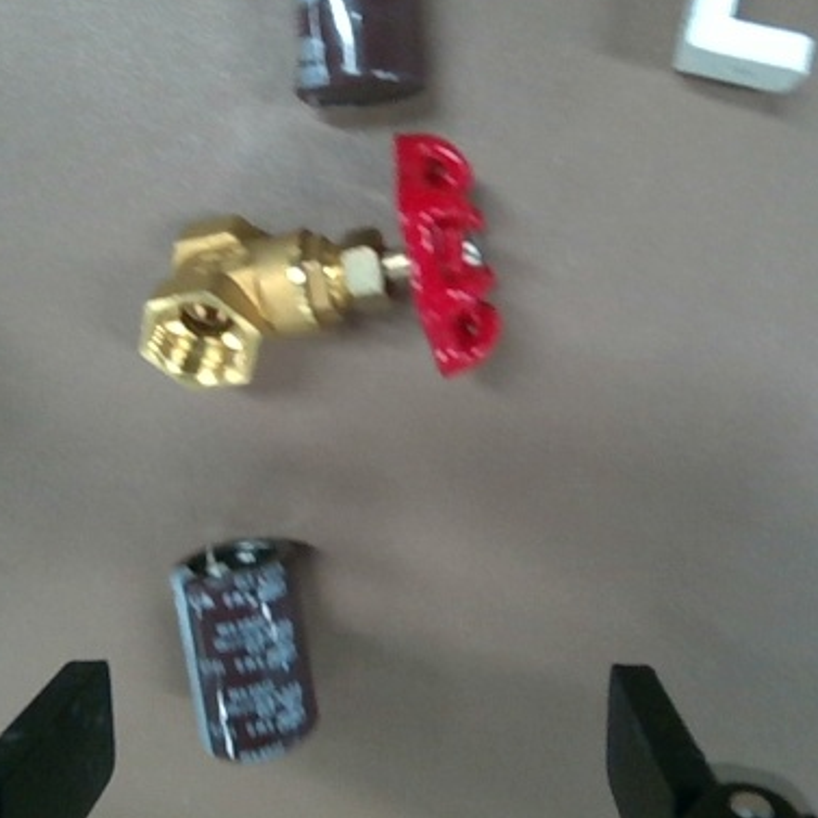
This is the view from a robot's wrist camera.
Prompt: distance gripper fingertips→the electrolytic capacitor in mm?
Response: 44

